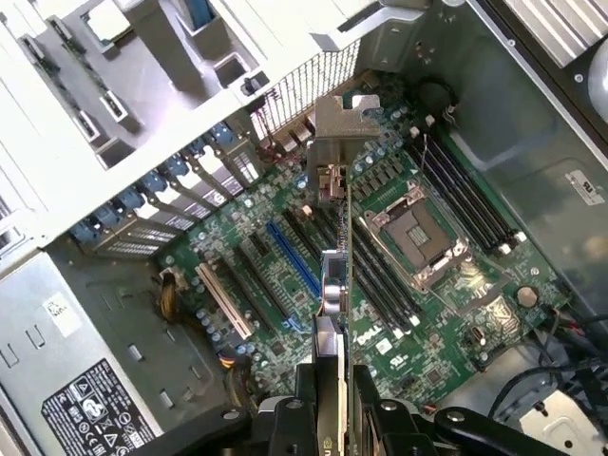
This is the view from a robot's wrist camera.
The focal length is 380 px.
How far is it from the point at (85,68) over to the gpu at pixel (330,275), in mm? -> 420mm
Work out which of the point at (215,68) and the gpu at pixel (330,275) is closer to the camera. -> the gpu at pixel (330,275)
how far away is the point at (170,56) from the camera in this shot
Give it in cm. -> 36.8cm
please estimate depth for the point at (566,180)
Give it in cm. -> 28.5cm
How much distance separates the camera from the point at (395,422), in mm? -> 89mm
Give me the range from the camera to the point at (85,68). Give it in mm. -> 410mm
